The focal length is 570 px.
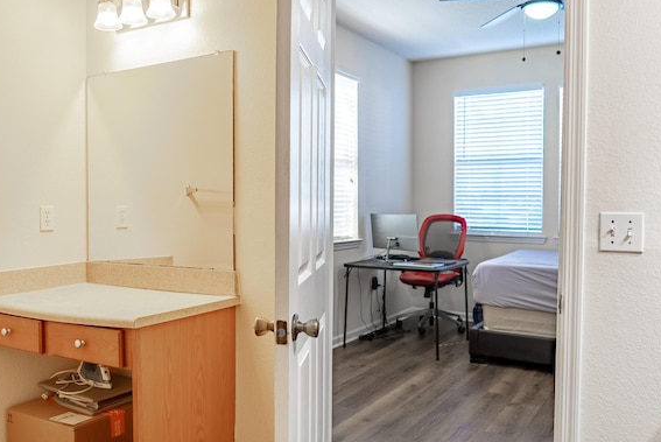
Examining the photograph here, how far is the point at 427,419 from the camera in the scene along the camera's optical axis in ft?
10.6

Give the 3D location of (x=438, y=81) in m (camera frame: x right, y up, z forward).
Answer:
(1.13, 1.47, 6.03)

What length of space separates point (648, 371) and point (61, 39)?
8.77ft

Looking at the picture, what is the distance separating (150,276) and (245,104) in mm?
884

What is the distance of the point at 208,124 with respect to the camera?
2421 millimetres

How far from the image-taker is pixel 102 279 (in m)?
2.71

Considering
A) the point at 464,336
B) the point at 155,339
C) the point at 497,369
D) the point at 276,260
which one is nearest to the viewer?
the point at 276,260

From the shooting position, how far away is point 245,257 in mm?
2329

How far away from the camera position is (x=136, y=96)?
8.55 feet

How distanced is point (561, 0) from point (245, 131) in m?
2.47

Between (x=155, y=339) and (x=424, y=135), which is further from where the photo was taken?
(x=424, y=135)

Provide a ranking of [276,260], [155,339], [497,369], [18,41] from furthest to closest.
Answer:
1. [497,369]
2. [18,41]
3. [155,339]
4. [276,260]

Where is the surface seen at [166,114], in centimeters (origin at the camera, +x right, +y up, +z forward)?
(-74, 47, 255)

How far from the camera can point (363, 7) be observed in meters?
4.40

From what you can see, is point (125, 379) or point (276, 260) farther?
point (125, 379)

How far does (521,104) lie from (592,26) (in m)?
4.10

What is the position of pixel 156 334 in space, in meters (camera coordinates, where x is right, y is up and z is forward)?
(-0.61, -0.40, 1.99)

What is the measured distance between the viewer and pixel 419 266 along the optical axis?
4.48m

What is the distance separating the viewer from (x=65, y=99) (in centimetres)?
264

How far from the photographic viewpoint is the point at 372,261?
494 centimetres

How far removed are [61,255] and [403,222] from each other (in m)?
3.08

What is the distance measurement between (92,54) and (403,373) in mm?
2853

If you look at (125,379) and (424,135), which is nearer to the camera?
(125,379)
